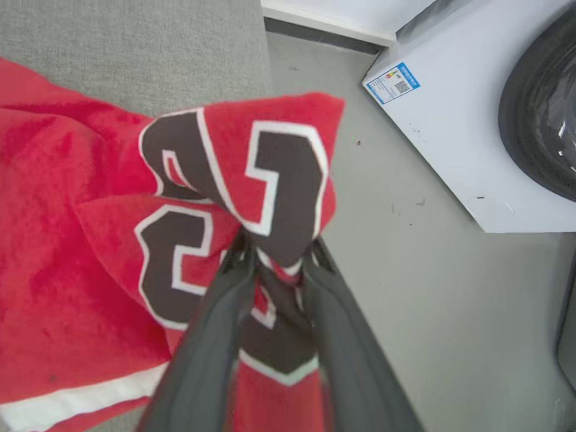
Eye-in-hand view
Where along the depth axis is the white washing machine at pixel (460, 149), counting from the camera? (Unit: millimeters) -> about 799 mm
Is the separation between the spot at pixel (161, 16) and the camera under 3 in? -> no
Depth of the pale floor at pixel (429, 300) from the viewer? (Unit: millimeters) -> about 804 mm
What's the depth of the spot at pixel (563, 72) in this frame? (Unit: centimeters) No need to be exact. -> about 49 cm
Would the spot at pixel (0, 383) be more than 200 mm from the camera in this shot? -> no
